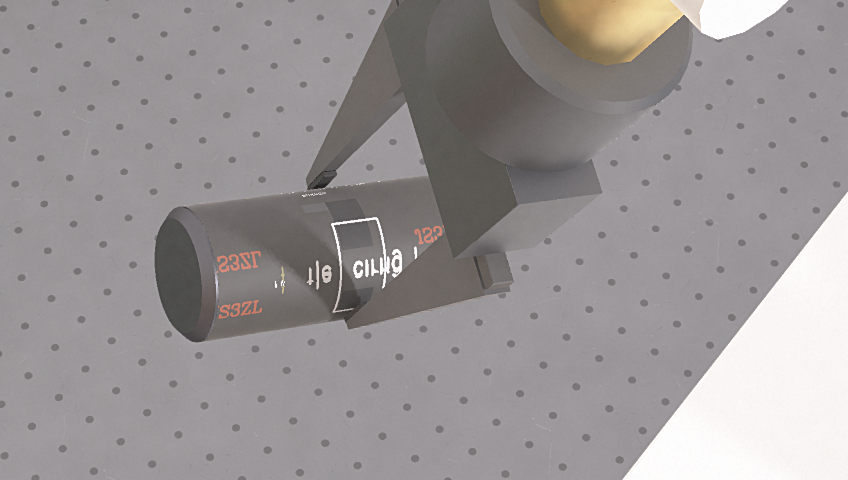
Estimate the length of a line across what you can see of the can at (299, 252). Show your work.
Actual size ≈ 5.2 cm
Edges: (292, 192), (309, 324)
Size in the image = sqrt((309 - 292)^2 + (324 - 192)^2) = 133 px
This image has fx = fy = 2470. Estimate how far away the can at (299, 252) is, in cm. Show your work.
Distance from the camera = focal length * actual size / size in the image = 2470 * 5.2 / 133 = 96.6 cm
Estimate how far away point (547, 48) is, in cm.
78.0
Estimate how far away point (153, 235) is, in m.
2.177
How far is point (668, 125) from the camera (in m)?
2.245
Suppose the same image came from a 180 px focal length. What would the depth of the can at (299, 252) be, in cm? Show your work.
Distance from the camera = focal length * actual size / size in the image = 180 * 5.2 / 133 = 7.0 cm
